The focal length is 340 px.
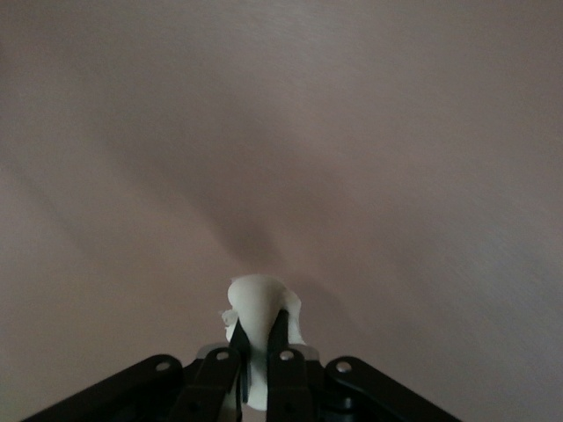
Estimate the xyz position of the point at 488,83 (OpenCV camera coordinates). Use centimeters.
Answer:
(10.3, -6.7, 17.1)

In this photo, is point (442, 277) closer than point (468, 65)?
No

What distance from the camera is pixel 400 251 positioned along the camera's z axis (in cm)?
20.2

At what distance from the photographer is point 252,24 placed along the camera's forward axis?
0.188 metres

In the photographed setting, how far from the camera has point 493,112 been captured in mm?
174

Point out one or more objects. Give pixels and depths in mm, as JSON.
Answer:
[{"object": "bun", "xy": [258, 297], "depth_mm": 150}]

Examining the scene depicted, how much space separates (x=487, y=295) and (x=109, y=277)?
0.839 ft

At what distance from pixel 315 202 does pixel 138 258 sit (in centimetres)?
13.5

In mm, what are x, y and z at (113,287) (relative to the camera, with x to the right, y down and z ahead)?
(-128, 54, 255)

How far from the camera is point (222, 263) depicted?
0.230m

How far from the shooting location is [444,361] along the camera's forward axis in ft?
0.698

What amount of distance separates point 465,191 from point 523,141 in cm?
3.7

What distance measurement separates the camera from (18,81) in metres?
0.229

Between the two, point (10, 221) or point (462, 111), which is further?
point (10, 221)

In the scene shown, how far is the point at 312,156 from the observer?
7.84 inches

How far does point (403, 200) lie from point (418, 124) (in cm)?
4.2

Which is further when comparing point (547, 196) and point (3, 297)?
point (3, 297)

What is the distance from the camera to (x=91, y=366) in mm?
281
